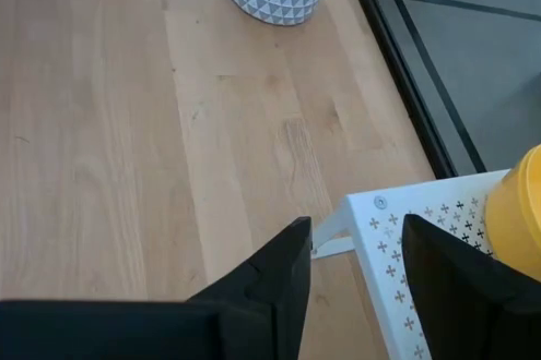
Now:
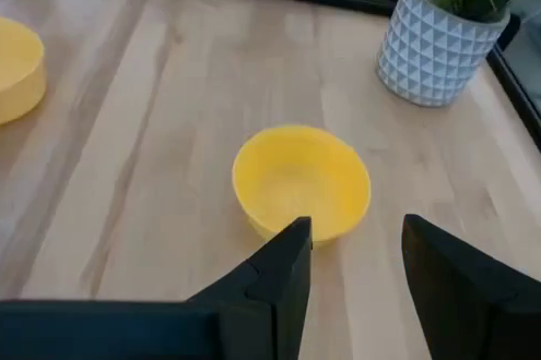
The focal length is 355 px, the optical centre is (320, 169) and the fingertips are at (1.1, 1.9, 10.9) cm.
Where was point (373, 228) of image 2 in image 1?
[222, 152]
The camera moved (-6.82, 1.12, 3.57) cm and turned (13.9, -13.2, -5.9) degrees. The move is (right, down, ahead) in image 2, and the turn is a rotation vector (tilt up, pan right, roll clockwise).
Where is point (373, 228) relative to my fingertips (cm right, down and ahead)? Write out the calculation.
Match in image 1: (222, 152)
Lens distortion: small
Corrected for the turn = (222, 152) rotated by (-13.9, 13.2, 5.9) degrees = (303, 233)
Disparity in x = 303 - 373 = -70 px
Pixels from centre = 303 - 320 = -17 px
Depth = (focal length * move right - pixels from centre * move ahead) / disparity = (355 * (-6.82) - (-17) * 3.57) / (-70) = (-2421.1 - (-60.69)) / (-70) = -2360.41 / (-70) = 33.7 cm
Right of the camera = (x - centre x) * depth / focal length = (373 - 320) * 33.7 / 355 = 5.0 cm
Down from the camera = (y - centre y) * depth / focal length = (228 - 169) * 33.7 / 355 = 5.6 cm
From the fingertips = (right, down, depth) - fingertips = (5.0, 5.6, 33.7) - (1.1, 1.9, 10.9) = (3.9, 3.7, 22.8) cm
Between the fingers? no
